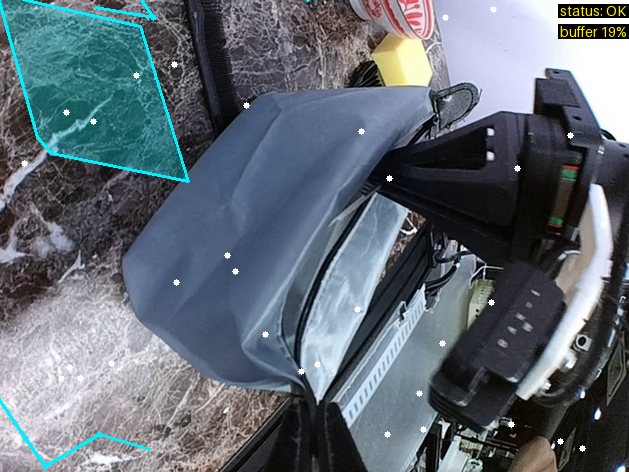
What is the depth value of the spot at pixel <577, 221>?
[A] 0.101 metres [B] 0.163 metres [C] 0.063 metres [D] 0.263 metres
A
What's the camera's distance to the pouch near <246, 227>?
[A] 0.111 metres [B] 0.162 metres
A
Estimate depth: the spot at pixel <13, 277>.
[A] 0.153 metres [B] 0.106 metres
B
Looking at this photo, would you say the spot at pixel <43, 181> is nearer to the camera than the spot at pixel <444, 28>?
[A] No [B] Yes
B
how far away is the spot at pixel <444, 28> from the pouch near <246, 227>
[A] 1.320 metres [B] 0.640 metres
B
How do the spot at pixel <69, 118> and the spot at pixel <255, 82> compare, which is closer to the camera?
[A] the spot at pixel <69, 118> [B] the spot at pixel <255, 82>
A
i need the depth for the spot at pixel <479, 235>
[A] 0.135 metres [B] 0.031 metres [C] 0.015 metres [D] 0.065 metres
A
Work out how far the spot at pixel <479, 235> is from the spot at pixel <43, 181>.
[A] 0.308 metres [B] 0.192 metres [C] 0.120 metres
B
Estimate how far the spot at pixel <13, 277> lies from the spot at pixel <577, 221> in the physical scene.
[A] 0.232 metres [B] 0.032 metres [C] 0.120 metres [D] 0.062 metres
A
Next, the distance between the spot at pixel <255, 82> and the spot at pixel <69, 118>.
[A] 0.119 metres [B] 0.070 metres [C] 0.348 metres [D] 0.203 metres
A
